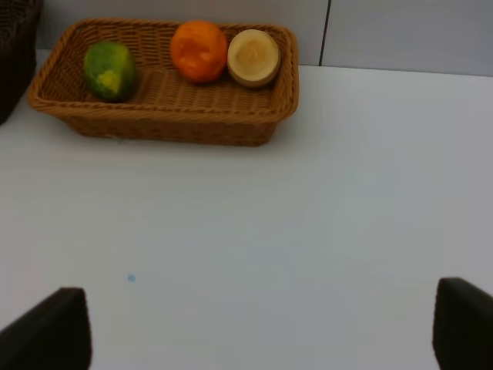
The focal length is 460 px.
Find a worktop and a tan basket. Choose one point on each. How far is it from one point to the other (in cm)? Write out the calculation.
Worktop: at (308, 231), depth ≈ 45.9 cm
Tan basket: at (166, 124), depth ≈ 50.8 cm
Difference across the image ≈ 18.7 cm
Depth difference = 50.8 − 45.9 = 4.9 cm
Distance = √(difference across the image² + depth difference²) = √(18.7² + 4.9²) = 19.3 cm
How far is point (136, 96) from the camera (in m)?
0.598
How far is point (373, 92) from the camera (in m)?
0.608
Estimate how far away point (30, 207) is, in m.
0.480
